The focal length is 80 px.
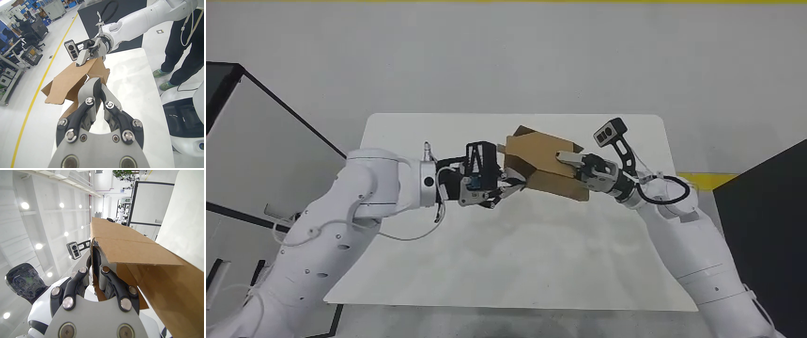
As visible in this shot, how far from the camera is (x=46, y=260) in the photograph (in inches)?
163.33

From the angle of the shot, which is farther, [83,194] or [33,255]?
[83,194]

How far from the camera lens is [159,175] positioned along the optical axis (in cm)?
209.6

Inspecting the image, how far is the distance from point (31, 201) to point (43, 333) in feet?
15.576

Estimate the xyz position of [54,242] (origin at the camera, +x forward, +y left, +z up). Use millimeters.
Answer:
(4424, 2549, 522)

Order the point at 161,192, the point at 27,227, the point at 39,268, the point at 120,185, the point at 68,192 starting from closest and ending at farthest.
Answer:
the point at 161,192, the point at 27,227, the point at 39,268, the point at 68,192, the point at 120,185

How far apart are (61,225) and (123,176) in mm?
5359

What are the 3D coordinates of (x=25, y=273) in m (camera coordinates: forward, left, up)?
(0.413, 0.410, -0.120)

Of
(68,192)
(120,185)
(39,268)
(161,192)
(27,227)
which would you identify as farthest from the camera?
(120,185)

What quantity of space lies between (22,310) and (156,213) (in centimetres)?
504.3

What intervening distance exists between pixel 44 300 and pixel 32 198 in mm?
4599

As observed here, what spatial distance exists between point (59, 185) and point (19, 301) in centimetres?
608.5

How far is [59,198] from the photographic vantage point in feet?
14.224

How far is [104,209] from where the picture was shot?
7331 millimetres

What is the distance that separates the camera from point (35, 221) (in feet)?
11.394

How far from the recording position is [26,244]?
9.711 ft

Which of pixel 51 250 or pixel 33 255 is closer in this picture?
pixel 33 255

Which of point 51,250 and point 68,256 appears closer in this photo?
point 51,250

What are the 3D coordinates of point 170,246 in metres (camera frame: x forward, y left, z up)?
(0.391, -0.394, 0.029)

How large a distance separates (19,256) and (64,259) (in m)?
2.674

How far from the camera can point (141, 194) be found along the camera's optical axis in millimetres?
673

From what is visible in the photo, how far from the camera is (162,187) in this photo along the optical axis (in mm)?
596

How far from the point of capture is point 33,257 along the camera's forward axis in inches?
128.34
